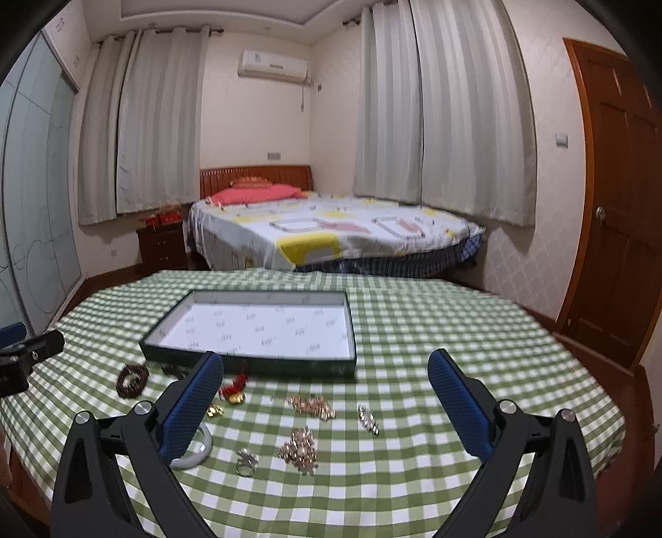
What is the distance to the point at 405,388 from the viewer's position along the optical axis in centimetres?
30.0

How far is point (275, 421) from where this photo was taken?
25.3cm

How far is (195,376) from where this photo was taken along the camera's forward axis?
0.285 feet

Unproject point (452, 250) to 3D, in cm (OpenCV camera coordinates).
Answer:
(71.8, -18.8, 127.9)

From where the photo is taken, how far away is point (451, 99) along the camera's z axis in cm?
126.5

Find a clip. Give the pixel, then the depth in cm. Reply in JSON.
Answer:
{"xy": [368, 418], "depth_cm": 25.5}

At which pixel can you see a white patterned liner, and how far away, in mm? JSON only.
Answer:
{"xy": [264, 326], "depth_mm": 438}

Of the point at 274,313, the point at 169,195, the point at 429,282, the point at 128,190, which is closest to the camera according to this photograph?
the point at 274,313

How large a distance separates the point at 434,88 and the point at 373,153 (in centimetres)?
85.2

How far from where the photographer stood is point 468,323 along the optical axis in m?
0.438

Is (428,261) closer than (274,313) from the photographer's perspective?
No

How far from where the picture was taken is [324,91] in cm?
241.1

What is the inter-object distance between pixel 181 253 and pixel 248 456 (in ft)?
7.619

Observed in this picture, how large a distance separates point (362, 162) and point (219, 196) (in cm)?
138.5

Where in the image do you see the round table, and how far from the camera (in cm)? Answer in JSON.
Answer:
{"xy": [455, 343], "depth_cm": 38.3}

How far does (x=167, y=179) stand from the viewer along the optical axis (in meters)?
2.025

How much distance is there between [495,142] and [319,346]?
167.2 centimetres

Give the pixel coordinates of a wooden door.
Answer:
[612, 206]

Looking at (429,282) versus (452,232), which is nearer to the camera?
(429,282)

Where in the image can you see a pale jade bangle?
(195,457)

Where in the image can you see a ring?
(246, 464)

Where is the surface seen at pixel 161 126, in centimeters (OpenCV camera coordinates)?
(-159.4, -155.7, 176.0)

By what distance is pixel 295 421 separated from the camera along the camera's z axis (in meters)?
0.254
